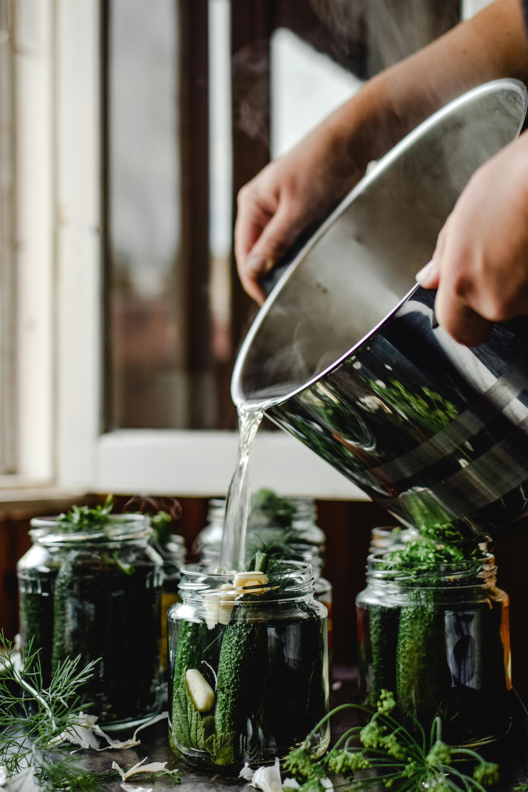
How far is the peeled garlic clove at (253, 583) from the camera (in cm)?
58.4
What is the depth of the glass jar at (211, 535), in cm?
87.7
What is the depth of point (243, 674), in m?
0.56
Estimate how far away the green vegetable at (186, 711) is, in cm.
57.9
